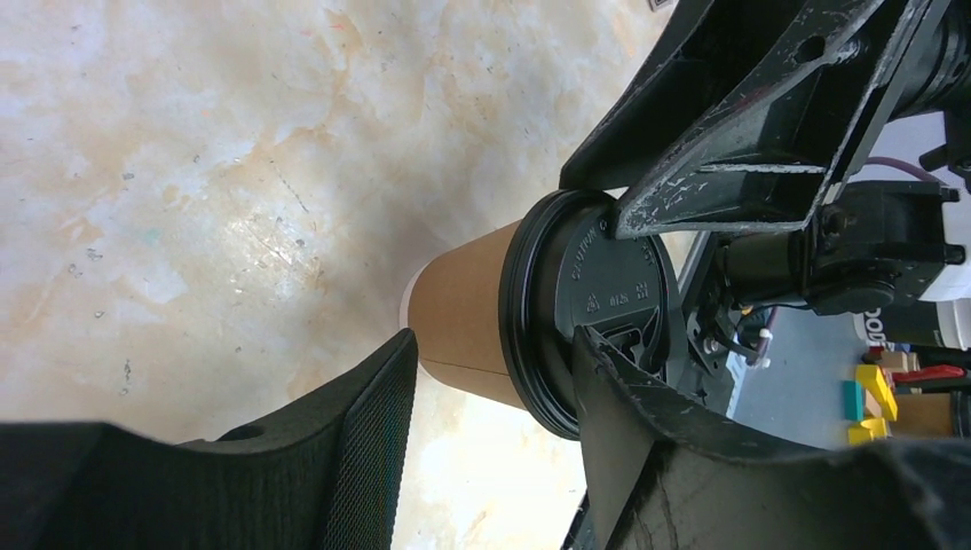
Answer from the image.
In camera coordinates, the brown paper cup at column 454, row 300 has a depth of 7.1 inches.
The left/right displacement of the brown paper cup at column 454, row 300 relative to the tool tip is 0.6 inches left.
